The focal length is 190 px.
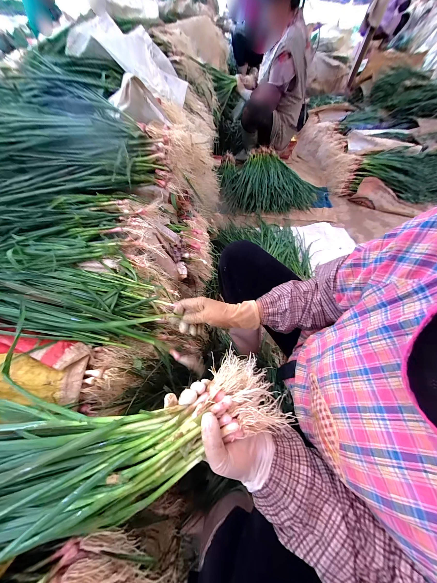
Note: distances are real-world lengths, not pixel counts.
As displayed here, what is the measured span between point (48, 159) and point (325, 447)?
0.854 m

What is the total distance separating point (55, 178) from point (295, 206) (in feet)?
3.967

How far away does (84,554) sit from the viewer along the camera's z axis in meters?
0.261

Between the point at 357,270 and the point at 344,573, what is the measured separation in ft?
1.189

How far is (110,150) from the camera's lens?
1.624ft

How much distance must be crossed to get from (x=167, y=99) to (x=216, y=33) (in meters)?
1.466

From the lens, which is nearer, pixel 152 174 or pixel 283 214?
pixel 152 174

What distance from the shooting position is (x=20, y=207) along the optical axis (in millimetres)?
494

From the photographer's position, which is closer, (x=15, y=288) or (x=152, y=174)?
(x=15, y=288)

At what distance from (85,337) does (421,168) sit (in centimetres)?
211.8

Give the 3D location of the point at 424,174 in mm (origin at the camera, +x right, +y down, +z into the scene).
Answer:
(1403, -795, 1270)

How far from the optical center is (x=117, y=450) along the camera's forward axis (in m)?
0.235

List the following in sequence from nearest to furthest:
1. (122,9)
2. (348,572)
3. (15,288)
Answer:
1. (348,572)
2. (15,288)
3. (122,9)

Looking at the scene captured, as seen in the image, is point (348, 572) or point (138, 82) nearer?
point (348, 572)

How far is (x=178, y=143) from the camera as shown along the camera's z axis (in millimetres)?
499

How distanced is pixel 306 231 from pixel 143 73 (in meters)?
1.008

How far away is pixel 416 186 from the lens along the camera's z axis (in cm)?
125.2

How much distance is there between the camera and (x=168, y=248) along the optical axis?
567 millimetres

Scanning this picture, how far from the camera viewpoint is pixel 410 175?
1243mm

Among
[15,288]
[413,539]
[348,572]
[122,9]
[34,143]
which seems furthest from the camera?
[122,9]

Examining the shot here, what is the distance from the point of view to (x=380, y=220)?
1207 millimetres

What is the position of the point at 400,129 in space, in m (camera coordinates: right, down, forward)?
(1.411, -1.255, 1.440)

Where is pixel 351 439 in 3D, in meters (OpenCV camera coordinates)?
(0.156, 0.174, 0.219)
